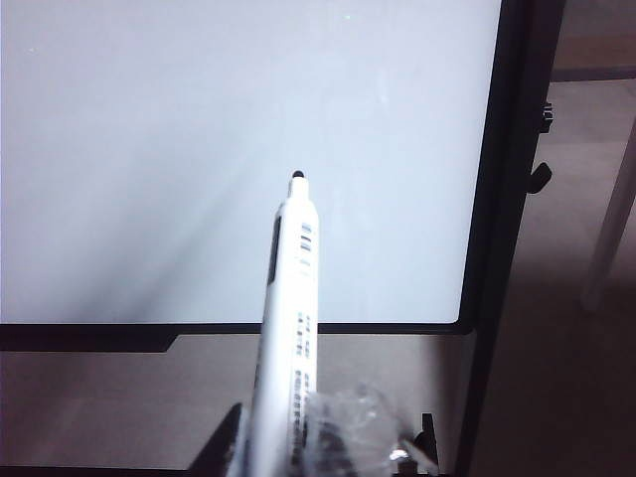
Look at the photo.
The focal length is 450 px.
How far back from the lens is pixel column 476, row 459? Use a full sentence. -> Measured from the camera, pixel column 476, row 459 is 42.1 in away.
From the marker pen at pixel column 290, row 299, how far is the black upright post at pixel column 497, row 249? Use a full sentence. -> The estimated distance from the black upright post at pixel column 497, row 249 to the marker pen at pixel column 290, row 299 is 13.1 in.
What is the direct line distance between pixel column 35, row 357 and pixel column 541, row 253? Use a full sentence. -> Measured in 3D, the distance from pixel column 35, row 357 to pixel column 541, row 253 is 67.7 in.
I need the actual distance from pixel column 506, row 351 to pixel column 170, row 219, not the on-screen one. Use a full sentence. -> The direct distance between pixel column 506, row 351 and pixel column 170, row 219 works out to 44.5 in.
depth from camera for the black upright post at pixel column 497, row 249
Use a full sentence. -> Relative to the camera, the black upright post at pixel column 497, row 249 sits at a depth of 16.0 in.
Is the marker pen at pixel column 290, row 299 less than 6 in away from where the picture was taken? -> Yep.
